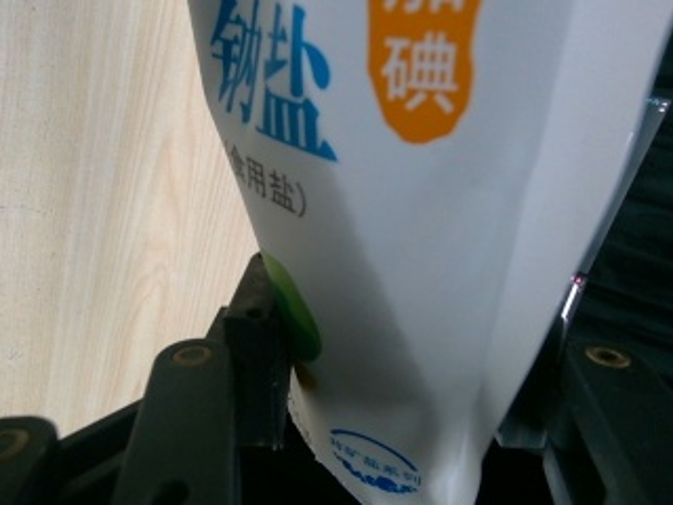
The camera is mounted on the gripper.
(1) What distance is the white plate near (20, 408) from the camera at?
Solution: The camera can't see the white plate from here.
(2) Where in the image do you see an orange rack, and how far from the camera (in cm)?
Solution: The camera can't see the orange rack from here.
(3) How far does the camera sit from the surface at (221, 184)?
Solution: about 30.0 centimetres
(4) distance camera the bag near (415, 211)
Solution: about 6.1 centimetres
